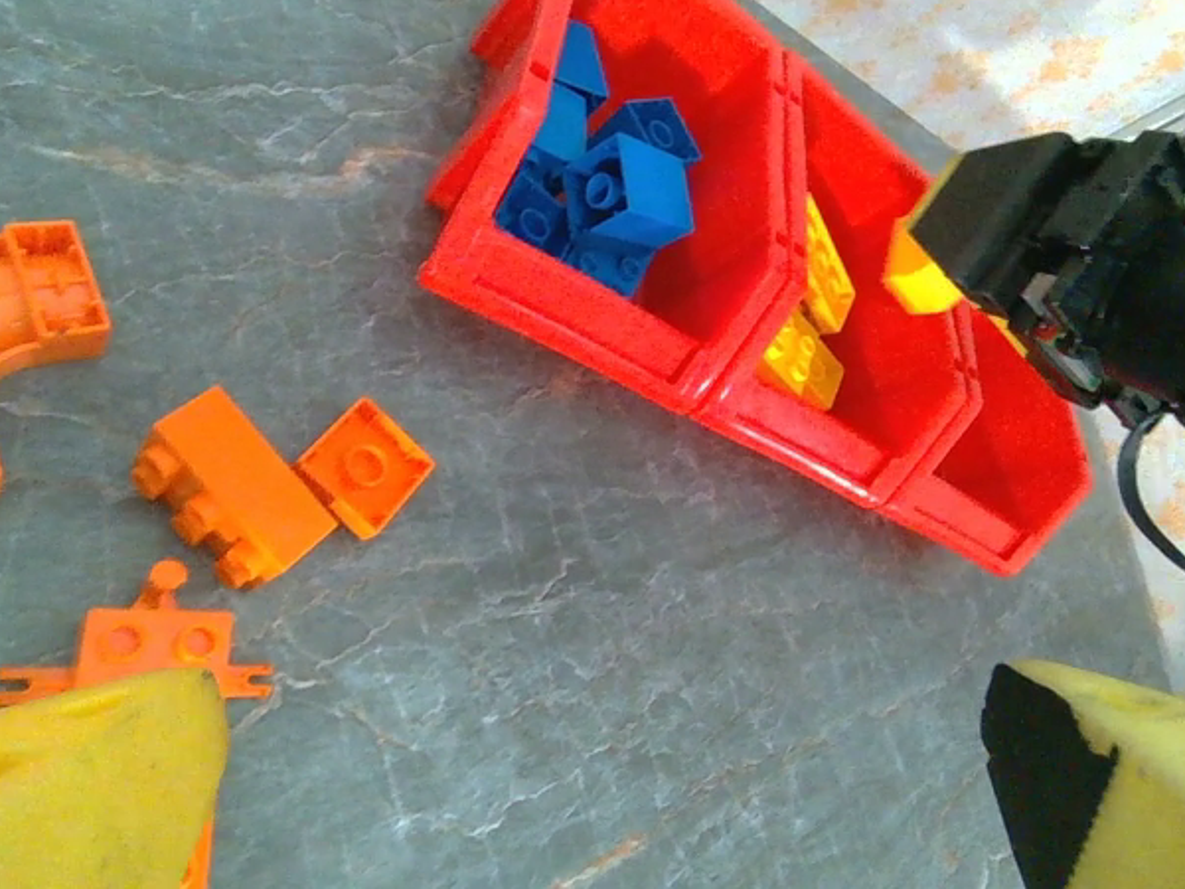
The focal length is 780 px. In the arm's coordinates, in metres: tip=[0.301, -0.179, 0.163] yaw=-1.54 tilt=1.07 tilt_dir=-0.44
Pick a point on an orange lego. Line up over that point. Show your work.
Orange lego: pixel (364, 465)
Going straight down, the gripper lands at: (235, 751)
Error right in the image ≈ 0.021 m
Error up in the image ≈ 0.081 m
Image right, in the arm's axes = (cos(yaw), sin(yaw)) = (cos(-1.54), sin(-1.54)) = (0.031, -1.000)
Image up, in the arm's axes = (-sin(yaw), cos(yaw)) = (1.000, 0.031)
Move = error right × image right + error up × image up = 0.021 × (0.031, -1.000) + 0.081 × (1.000, 0.031) = (0.082, -0.018) m
New position = tip + move = (0.301, -0.179) + (0.082, -0.018) = (0.383, -0.197) m
Distance to move = √(0.082² + (-0.018)²) = 0.084 m
Lined up already (within 0.02 m)? 0.084 ≥ 0.02, so no
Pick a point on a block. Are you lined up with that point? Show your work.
Block: pixel (627, 192)
Going straight down, the gripper lands at: (235, 751)
Error right in the image ≈ 0.084 m
Error up in the image ≈ 0.186 m
Image right, in the arm's axes = (cos(yaw), sin(yaw)) = (cos(-1.54), sin(-1.54)) = (0.031, -1.000)
Image up, in the arm's axes = (-sin(yaw), cos(yaw)) = (1.000, 0.031)
Move = error right × image right + error up × image up = 0.084 × (0.031, -1.000) + 0.186 × (1.000, 0.031) = (0.189, -0.078) m
New position = tip + move = (0.301, -0.179) + (0.189, -0.078) = (0.490, -0.257) m
Distance to move = √(0.189² + (-0.078)²) = 0.204 m
Lined up (within 0.02 m)? 0.204 ≥ 0.02, so no
